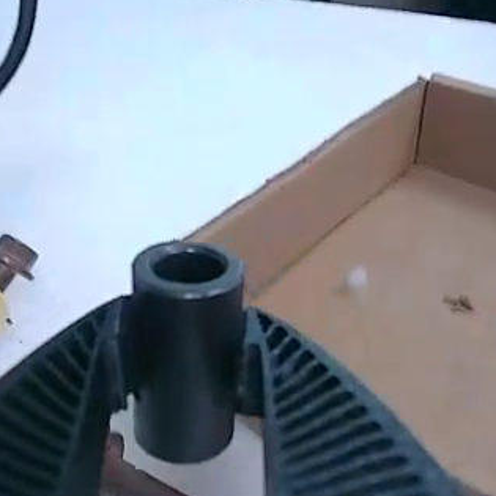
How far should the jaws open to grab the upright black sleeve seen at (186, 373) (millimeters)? It's about 21 millimeters across.
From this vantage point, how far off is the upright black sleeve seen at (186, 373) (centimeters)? Depth: 11.8 centimeters.
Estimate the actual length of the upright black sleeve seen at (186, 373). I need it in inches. It measures roughly 1.5 inches.
